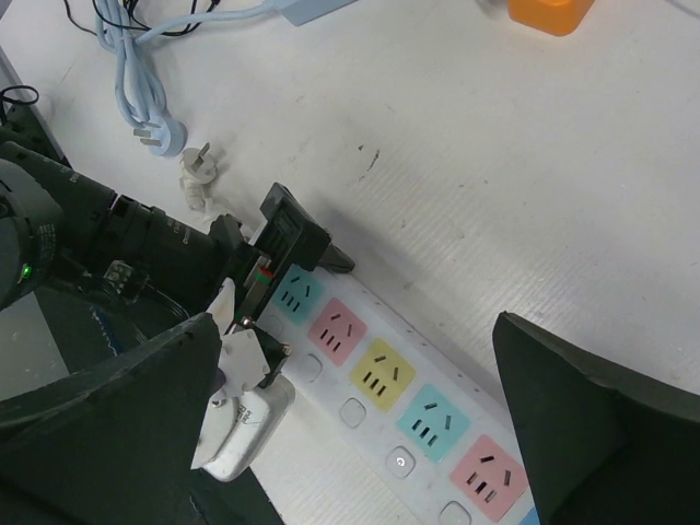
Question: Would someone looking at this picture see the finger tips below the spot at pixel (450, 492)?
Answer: No

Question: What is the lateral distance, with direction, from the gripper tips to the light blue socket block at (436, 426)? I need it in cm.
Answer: Right: 4.4 cm

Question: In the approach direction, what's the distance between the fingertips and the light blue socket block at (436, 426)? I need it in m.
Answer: About 0.020 m

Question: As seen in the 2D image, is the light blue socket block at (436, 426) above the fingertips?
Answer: No

